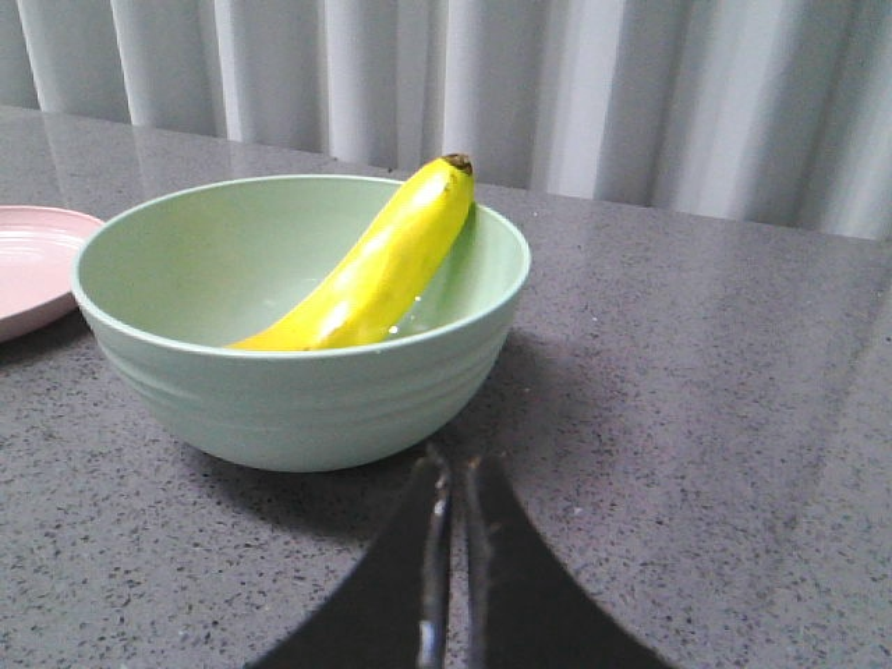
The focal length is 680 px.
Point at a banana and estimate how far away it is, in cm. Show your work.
Pixel: (372, 286)
Endpoints: (349, 252), (405, 312)
Apparent span = √((405 − 349)² + (312 − 252)²) = 82 px
Real span ≈ 4.2 cm
Distance = focal length × real span ÷ apparent span = 680 × 4.2 ÷ 82 = 34.8 cm
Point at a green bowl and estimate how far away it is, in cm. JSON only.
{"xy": [197, 268], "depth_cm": 36.6}
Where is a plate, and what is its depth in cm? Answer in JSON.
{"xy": [42, 237], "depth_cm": 50.7}
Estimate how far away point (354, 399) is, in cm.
24.2
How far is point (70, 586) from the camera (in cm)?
25.5
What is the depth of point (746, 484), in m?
0.320
